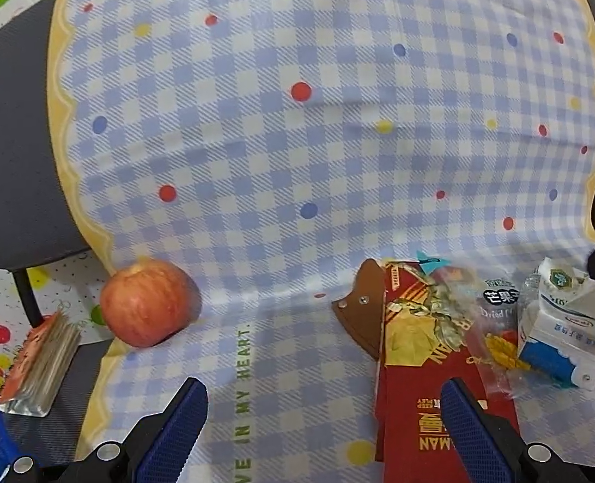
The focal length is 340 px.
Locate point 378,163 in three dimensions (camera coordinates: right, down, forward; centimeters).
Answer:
(6.6, -6.7, 27.2)

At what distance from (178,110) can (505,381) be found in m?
0.289

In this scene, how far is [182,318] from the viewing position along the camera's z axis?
0.273 metres

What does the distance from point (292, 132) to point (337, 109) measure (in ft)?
0.128

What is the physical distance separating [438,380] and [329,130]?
193 mm

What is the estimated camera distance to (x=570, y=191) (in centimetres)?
30.9

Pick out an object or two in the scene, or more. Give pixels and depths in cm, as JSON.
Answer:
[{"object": "checked cloth", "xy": [319, 152], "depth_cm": 25.8}]

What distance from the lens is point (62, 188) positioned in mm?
238

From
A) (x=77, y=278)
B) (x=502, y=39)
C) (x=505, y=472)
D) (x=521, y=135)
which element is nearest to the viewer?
(x=505, y=472)

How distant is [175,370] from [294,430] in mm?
113

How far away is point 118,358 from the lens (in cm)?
25.6

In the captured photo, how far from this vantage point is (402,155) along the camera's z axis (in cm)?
27.2

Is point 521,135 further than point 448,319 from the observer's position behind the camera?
Yes

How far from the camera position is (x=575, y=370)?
148mm

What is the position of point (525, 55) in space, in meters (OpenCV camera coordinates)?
(0.218, -0.200, 0.242)

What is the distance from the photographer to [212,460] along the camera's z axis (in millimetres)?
165

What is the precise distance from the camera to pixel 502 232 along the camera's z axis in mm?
323

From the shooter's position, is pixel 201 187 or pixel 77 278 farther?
pixel 77 278
